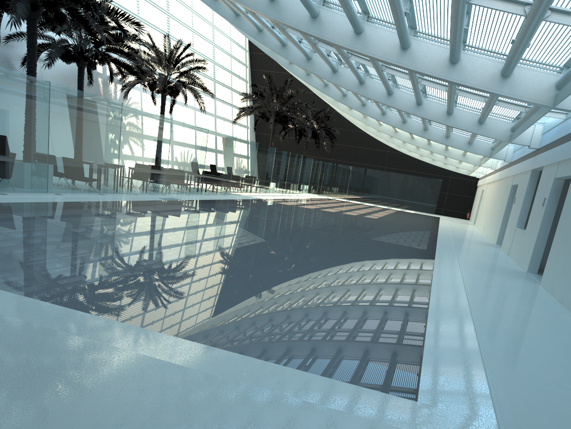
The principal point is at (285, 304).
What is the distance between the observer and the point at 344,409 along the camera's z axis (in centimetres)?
328

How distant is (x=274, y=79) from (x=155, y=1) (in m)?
14.6

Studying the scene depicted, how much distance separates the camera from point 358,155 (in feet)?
130

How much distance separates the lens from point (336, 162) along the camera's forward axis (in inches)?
1586

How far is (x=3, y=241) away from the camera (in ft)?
21.8

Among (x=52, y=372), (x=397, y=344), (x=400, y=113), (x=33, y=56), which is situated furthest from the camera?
(x=400, y=113)

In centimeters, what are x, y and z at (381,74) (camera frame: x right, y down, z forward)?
(248, -596, 1258)

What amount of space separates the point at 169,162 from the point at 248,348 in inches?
584

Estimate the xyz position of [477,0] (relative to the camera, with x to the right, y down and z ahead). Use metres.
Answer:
(2.46, -3.90, 6.25)

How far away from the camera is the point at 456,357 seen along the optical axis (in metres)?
4.78

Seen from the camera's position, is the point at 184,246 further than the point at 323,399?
Yes

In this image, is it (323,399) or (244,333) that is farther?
(244,333)

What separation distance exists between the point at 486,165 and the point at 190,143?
1591 centimetres

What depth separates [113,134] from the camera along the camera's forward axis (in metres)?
14.3

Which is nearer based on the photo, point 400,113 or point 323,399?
point 323,399

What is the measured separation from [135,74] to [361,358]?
65.6 ft

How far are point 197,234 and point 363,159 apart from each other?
1278 inches

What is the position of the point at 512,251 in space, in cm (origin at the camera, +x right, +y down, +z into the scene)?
(692, -163, 1484)

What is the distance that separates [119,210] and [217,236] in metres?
3.12

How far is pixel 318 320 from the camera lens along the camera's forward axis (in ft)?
17.4

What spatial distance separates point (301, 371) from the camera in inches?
152

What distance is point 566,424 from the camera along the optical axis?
11.7ft

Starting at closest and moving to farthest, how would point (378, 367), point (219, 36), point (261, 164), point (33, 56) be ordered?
point (378, 367) → point (33, 56) → point (261, 164) → point (219, 36)
